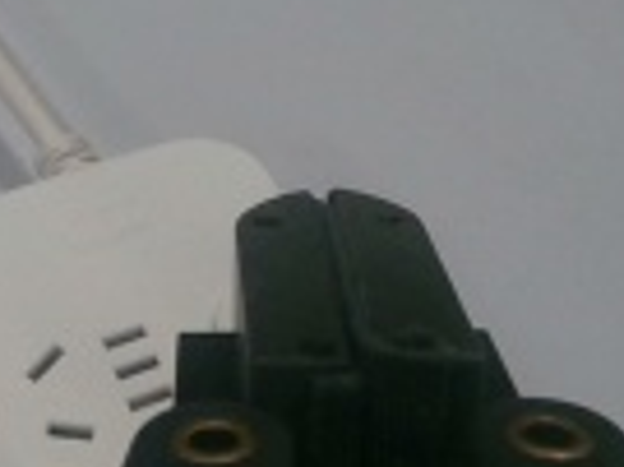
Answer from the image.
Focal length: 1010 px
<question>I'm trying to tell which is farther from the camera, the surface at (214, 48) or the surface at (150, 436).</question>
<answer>the surface at (214, 48)</answer>
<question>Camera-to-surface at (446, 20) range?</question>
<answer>27.8 cm</answer>
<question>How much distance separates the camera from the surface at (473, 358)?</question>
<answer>7.7 cm</answer>
